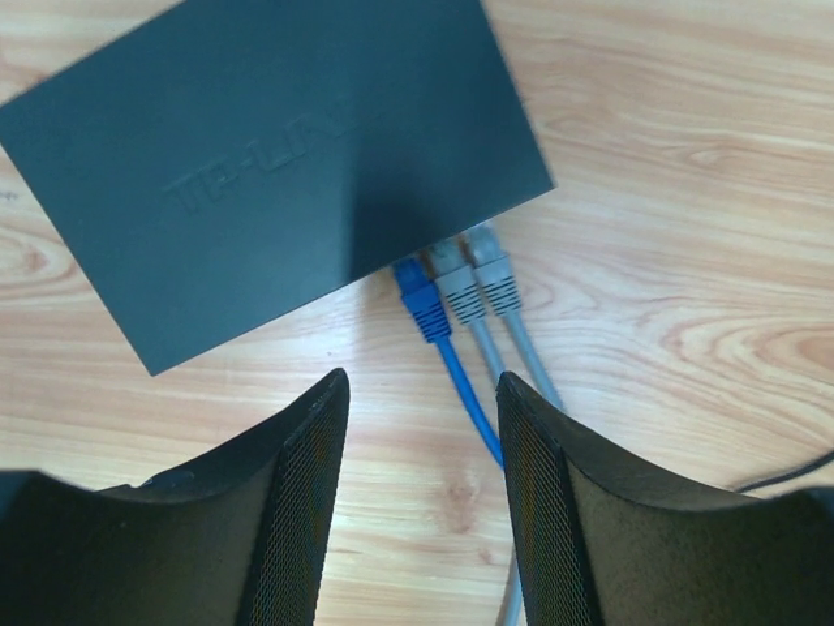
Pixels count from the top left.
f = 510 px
Input: Distance from the jaw tips to the flat black switch at 274,157 along the approach axis in centimeters?
Output: 6.3 centimeters
Input: Looking at the gripper, is the flat black switch at 274,157 off to its left or its right?
Output: left
